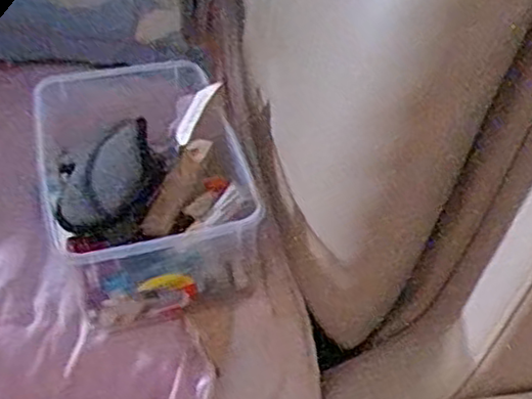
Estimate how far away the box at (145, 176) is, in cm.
64.8
